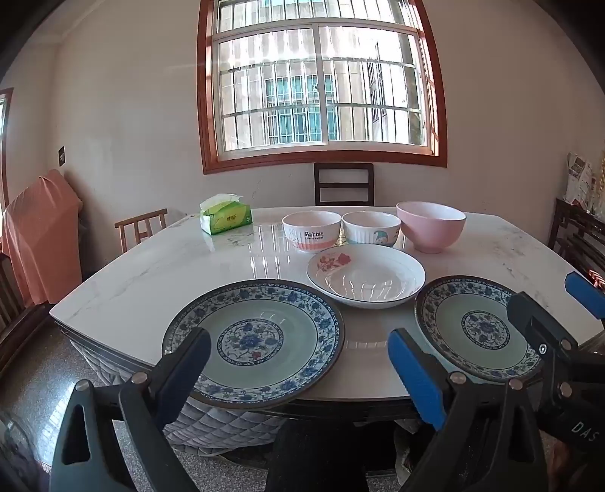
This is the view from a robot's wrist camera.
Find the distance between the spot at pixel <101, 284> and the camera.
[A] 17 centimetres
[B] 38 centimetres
[B] 38 centimetres
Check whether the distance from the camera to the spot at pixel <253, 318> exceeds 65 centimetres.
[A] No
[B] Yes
[A] No
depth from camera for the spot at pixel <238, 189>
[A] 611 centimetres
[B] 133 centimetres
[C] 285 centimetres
[B] 133 centimetres
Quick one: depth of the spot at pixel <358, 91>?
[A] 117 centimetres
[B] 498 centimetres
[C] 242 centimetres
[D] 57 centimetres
[A] 117 centimetres
